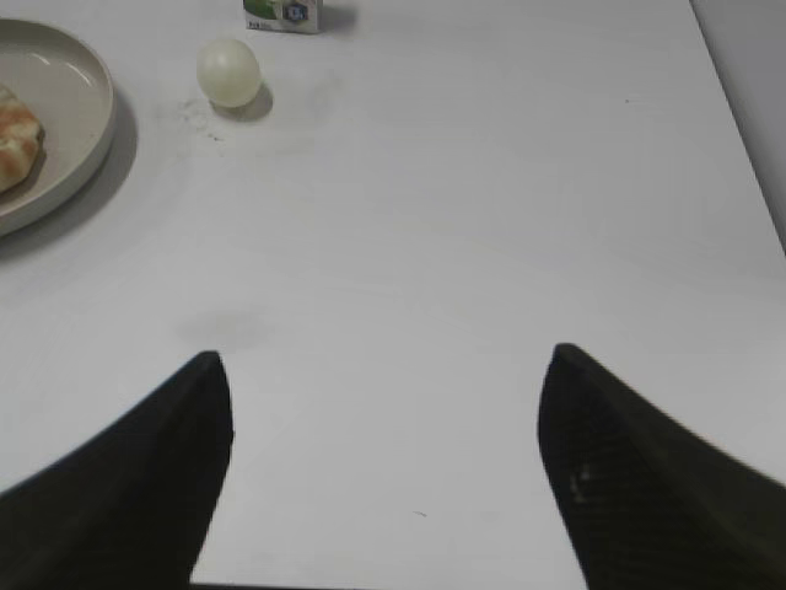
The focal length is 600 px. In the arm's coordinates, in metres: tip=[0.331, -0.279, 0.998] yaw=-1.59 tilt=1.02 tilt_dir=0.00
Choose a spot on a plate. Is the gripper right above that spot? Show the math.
Plate: pixel (74, 123)
Spot straight below the gripper: (397, 567)
Error right in the image ~ -0.219 m
Error up in the image ~ 0.280 m
Image right, in the arm's axes = (cos(yaw), sin(yaw)) = (cos(-1.59), sin(-1.59)) = (-0.019, -1.000)
Image up, in the arm's axes = (-sin(yaw), cos(yaw)) = (1.000, -0.019)
Move = error right * image right + error up * image up = -0.219 * (-0.019, -1.000) + 0.280 * (1.000, -0.019) = (0.284, 0.214) m
New position = tip + move = (0.331, -0.279) + (0.284, 0.214) = (0.615, -0.065) m
Length of the move = sqrt(0.284**2 + 0.214**2) = 0.356 m
Lined up (within 0.02 m)? 0.356 >= 0.02, so no
